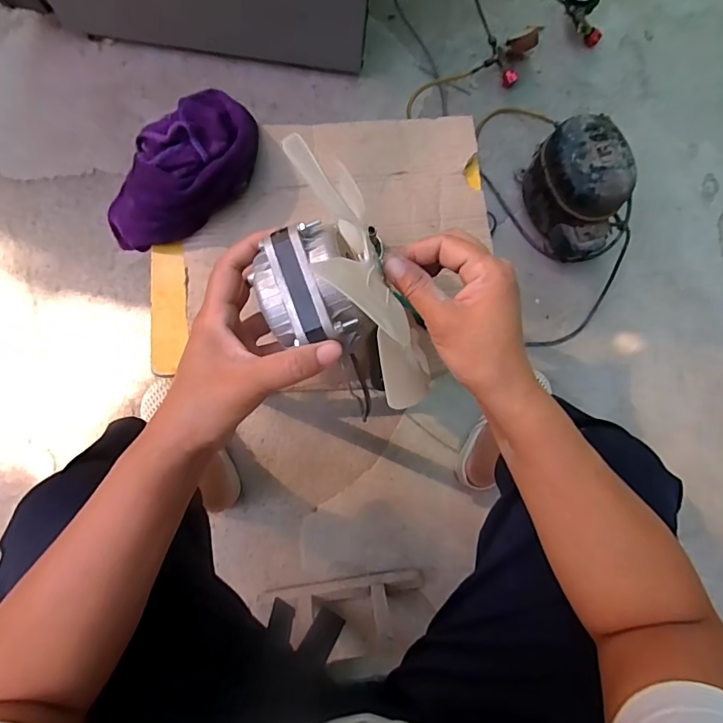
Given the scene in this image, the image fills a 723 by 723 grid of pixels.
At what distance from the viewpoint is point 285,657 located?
0.45m

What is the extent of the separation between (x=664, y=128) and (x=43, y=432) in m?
1.39

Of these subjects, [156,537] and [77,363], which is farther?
[77,363]

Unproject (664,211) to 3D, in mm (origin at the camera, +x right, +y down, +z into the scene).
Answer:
(630, -310, 928)

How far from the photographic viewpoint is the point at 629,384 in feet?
2.92

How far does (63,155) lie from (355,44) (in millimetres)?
623

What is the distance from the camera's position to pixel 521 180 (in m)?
0.94

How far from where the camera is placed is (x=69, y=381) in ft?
2.78

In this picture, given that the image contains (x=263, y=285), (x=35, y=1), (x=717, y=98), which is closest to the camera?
(x=263, y=285)

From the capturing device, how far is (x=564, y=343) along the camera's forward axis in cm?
90.6

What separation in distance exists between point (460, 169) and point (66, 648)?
50.7cm

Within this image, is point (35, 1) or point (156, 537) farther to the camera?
point (35, 1)

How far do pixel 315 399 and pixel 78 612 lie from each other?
0.59 metres

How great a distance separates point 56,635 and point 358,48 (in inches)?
40.43

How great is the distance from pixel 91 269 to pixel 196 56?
1.612 ft

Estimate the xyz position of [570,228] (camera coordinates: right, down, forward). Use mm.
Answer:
(386, -246, 828)

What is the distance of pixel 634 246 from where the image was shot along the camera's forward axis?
2.988 feet

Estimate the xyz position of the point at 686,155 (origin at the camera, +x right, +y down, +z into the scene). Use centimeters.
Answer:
(70.1, -44.4, 96.2)

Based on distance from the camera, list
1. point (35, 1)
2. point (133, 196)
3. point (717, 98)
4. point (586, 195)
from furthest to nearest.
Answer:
point (717, 98), point (35, 1), point (586, 195), point (133, 196)

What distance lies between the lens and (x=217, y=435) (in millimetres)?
285

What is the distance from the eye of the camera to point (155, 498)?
0.951 ft

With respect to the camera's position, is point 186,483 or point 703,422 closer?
point 186,483

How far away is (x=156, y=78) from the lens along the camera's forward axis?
0.93 meters
